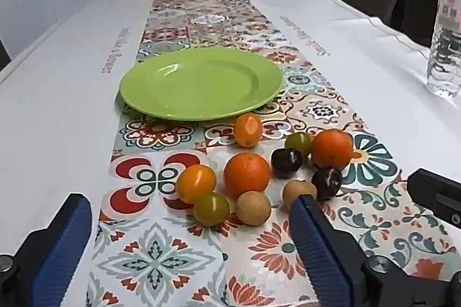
After turning the image a quarter turn clockwise, would the green tomato at x=210, y=206 sit above or below the dark round fruit at x=288, y=160?
above
If this photo were rotated 90 degrees counterclockwise, would the green tomato at x=210, y=206 be below or above the dark round fruit at x=288, y=160?
below
